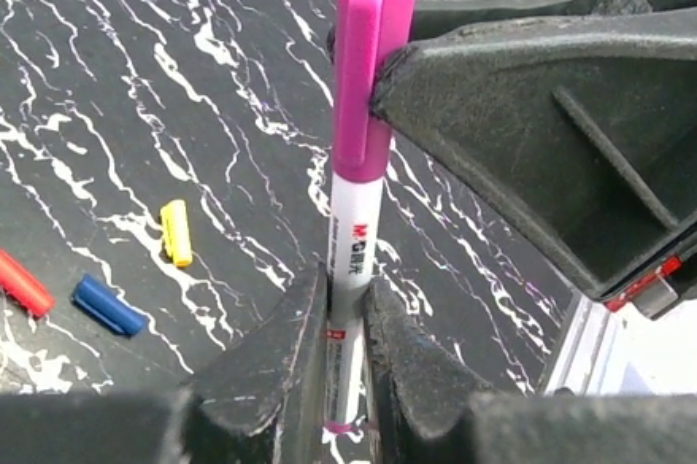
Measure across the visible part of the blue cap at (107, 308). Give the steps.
Actual span ≈ 4.0 cm
Edges: (77, 284), (137, 331)
Span in pixels = √((137 - 77)² + (331 - 284)²) = 76 px
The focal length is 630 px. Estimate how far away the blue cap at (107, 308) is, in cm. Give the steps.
Distance from the camera = focal length × actual span / span in pixels = 630 × 4.0 / 76 = 33.2 cm
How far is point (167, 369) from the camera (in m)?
0.351
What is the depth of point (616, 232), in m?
0.140
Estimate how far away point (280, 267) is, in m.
0.440
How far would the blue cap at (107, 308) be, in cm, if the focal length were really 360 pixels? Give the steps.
Distance from the camera = focal length × actual span / span in pixels = 360 × 4.0 / 76 = 18.9 cm
